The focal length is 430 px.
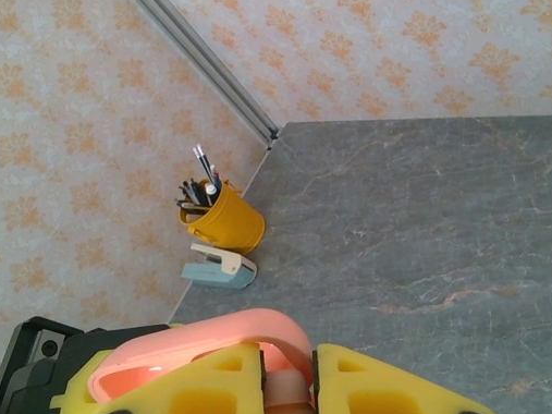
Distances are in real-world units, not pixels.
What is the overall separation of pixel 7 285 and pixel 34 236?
8.0 cm

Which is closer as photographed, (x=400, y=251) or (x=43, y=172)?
(x=400, y=251)

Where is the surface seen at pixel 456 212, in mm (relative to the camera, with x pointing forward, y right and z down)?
(536, 232, 8)

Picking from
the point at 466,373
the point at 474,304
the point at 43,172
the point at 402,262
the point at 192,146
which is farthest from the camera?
the point at 192,146

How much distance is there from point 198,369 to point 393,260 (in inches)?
19.88

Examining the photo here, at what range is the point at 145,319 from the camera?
0.807m

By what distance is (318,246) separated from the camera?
2.116ft

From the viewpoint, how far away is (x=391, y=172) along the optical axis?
0.641 meters

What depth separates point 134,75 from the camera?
73.9 centimetres

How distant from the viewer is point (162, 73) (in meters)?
0.774

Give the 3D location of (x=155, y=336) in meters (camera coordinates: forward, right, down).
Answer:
(0.105, -0.029, 0.032)

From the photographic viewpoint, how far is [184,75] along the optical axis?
803 millimetres

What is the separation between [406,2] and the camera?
19.88 inches

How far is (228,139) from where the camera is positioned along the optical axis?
89.0 cm

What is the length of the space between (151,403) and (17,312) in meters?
0.711

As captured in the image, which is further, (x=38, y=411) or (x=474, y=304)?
(x=474, y=304)

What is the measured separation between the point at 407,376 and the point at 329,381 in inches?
0.56

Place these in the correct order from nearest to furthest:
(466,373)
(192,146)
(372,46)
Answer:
(466,373)
(372,46)
(192,146)

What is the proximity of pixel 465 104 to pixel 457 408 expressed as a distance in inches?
24.07

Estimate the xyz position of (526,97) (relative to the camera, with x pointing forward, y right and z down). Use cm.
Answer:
(53.2, 32.4, -14.1)

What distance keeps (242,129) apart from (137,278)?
368 millimetres

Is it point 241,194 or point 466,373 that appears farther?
point 241,194

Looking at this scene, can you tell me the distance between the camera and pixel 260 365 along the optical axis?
3.13 inches
